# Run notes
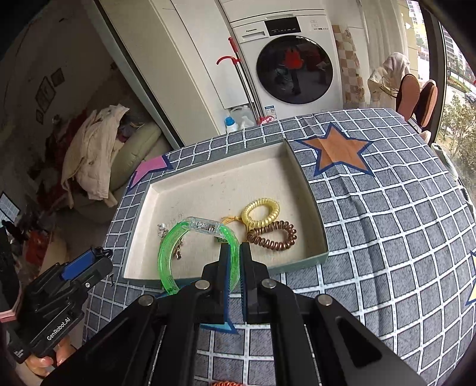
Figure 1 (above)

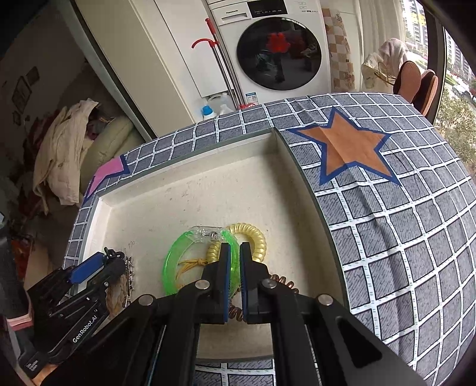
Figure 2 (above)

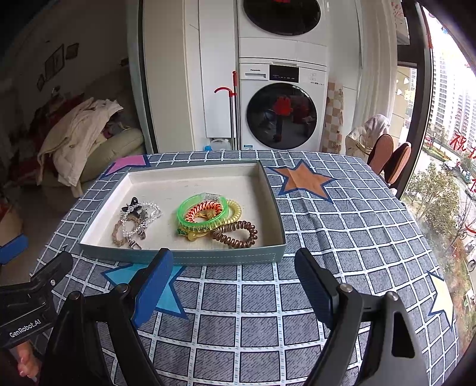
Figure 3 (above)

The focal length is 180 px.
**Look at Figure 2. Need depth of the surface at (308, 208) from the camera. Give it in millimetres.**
146 mm

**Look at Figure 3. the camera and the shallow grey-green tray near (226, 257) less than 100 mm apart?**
Nope

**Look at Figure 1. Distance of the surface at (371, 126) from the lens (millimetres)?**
284 mm

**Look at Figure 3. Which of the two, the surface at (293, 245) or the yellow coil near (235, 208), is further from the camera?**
The yellow coil near (235, 208)

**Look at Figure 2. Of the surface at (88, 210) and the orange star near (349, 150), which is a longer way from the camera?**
The surface at (88, 210)

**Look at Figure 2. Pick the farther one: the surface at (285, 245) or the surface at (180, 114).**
The surface at (180, 114)

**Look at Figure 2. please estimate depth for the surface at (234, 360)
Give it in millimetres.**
92 mm

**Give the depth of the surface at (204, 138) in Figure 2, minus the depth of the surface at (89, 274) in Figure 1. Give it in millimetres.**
159 mm

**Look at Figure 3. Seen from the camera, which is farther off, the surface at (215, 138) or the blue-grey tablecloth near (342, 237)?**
The surface at (215, 138)

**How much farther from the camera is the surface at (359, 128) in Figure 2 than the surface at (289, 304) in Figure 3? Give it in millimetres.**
31 mm

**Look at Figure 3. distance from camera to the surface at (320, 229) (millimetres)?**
248 mm

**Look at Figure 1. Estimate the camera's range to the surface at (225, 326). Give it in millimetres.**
180 mm

